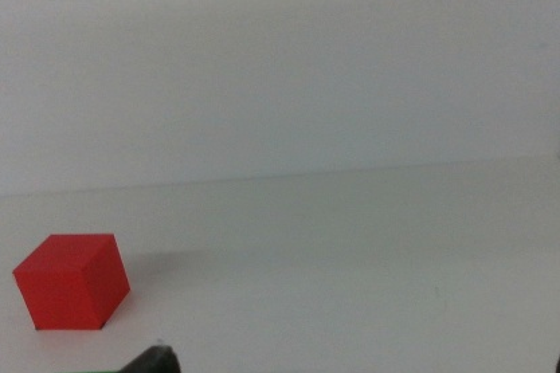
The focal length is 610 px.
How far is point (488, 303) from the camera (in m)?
0.414
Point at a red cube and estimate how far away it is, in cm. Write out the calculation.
Location: (70, 275)
Opposite edges: (70, 234), (72, 328)
Size in pixels = sqrt((72 - 70)^2 + (328 - 234)^2) = 94 px
True size: about 6.8 cm
Depth = focal length * true size / size in pixels = 610 * 6.8 / 94 = 44.1 cm
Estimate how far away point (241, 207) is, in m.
0.578
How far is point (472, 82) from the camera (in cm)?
59.6
